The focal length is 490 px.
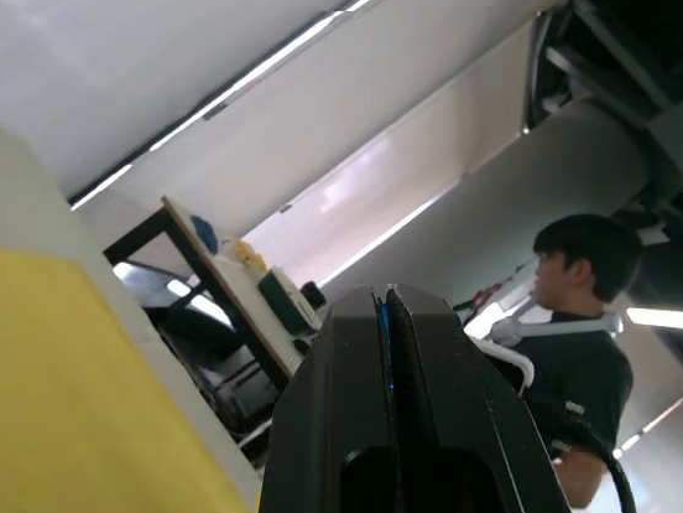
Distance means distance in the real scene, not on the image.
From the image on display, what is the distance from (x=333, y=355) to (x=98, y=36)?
110.8cm

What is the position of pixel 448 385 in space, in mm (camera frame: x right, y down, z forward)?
(14, 17, 65)

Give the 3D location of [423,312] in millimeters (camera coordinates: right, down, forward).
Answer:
(13, 9, 80)

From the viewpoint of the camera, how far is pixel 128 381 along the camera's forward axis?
548 millimetres

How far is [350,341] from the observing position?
7.2cm

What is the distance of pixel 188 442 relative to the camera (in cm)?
57.9

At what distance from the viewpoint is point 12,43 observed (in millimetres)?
851

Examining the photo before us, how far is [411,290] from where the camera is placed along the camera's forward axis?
88 millimetres

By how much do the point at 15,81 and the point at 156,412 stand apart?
74.3 cm

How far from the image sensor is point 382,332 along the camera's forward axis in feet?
0.26

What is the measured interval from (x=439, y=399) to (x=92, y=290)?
2.168 ft

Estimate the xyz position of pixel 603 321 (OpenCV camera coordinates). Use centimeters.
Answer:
(58.8, 14.6, 110.1)

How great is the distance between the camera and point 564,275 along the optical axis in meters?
1.18

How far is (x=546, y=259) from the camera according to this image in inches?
47.97

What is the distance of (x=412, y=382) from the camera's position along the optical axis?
6.9cm
